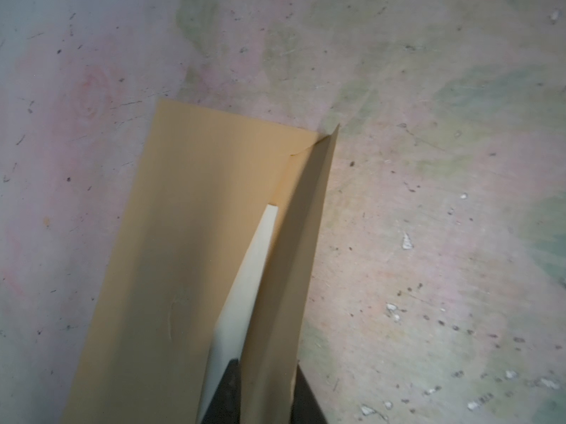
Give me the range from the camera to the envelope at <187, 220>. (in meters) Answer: 0.137 m.
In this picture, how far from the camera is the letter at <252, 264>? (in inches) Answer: 5.0 in.
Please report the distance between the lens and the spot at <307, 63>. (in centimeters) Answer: 14.2 cm.
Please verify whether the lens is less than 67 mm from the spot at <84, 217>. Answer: No.
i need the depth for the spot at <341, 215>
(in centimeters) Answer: 12.7 cm.
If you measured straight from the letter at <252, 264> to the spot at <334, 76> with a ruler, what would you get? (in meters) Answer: 0.105 m.
